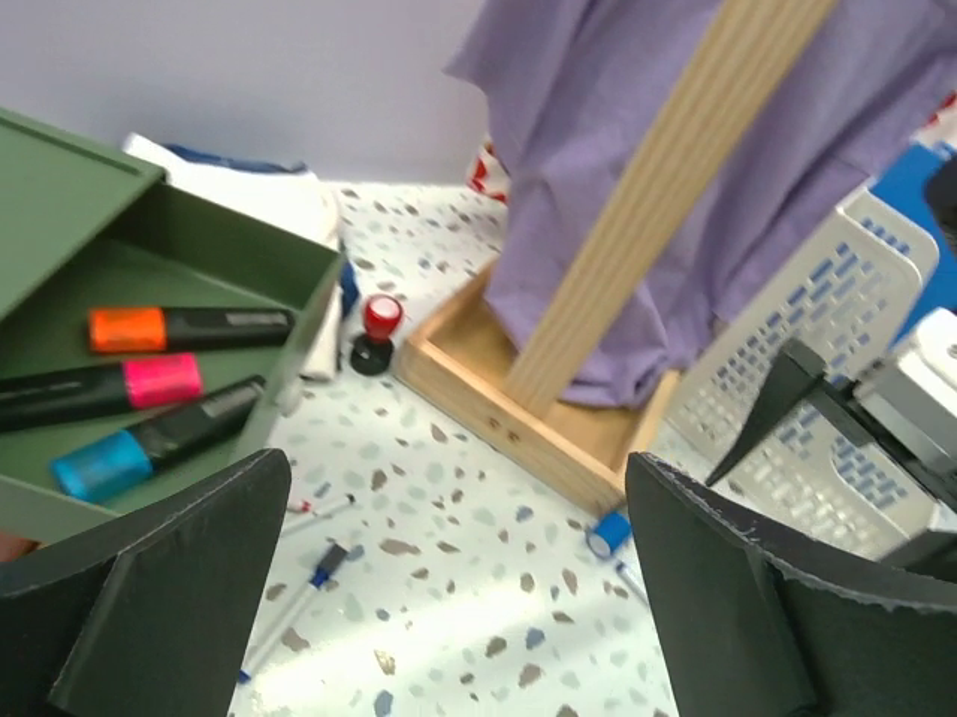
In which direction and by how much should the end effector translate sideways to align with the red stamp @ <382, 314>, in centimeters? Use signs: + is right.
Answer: -8.1
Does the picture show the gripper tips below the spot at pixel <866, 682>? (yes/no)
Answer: no
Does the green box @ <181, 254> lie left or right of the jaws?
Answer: left
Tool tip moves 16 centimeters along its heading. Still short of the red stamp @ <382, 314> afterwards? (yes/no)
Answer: yes
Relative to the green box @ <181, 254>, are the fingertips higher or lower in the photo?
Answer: lower
